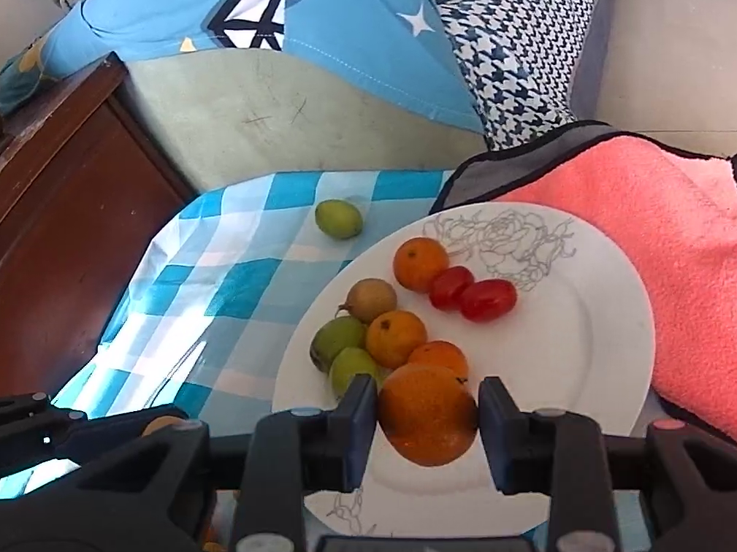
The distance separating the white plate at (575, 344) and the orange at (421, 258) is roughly 9.8 centimeters.
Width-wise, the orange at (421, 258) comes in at 3.2 centimeters.
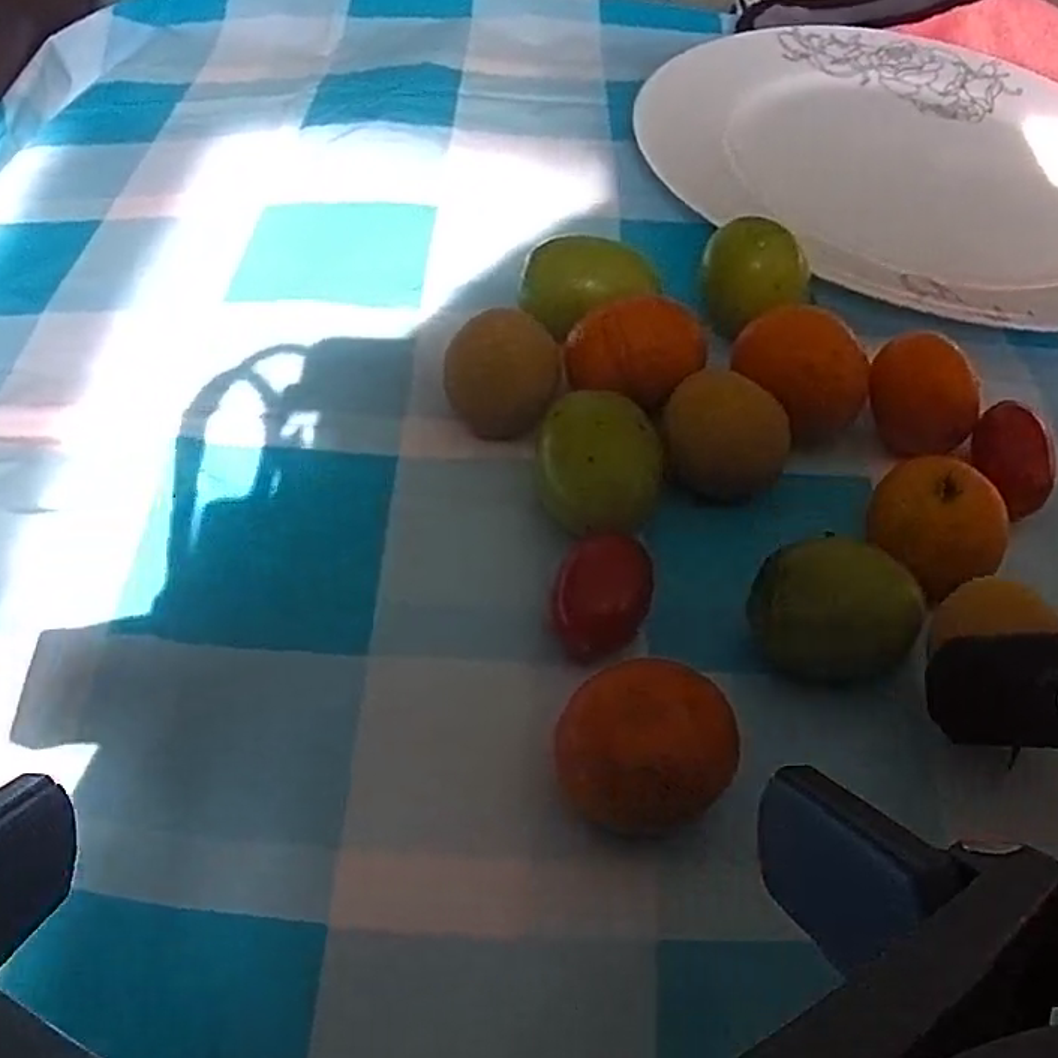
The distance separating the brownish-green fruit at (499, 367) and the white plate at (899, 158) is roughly 20.0 centimeters.
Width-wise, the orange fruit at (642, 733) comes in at 3.2 centimeters.
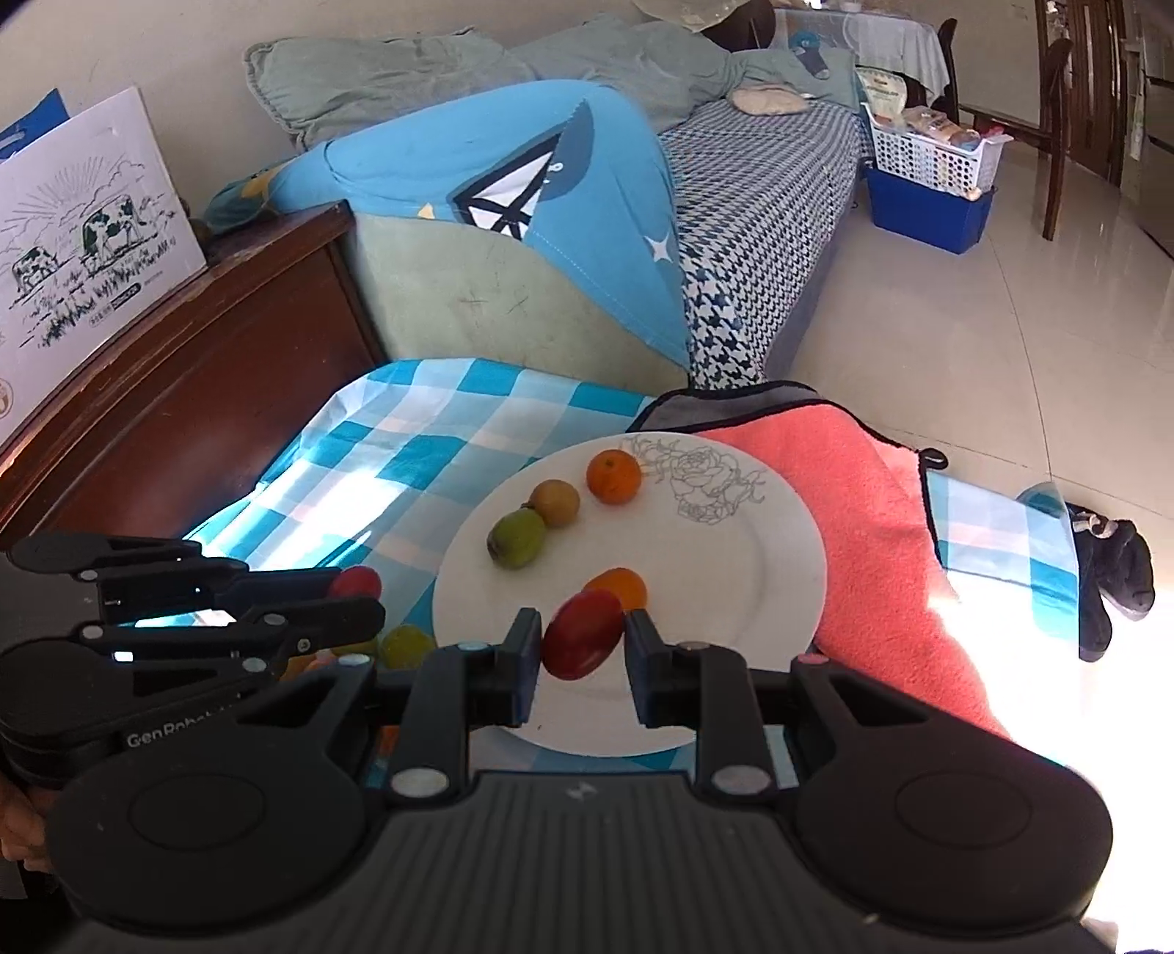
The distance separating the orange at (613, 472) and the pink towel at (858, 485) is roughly 13.6 centimeters.
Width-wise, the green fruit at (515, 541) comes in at 3.3 centimeters.
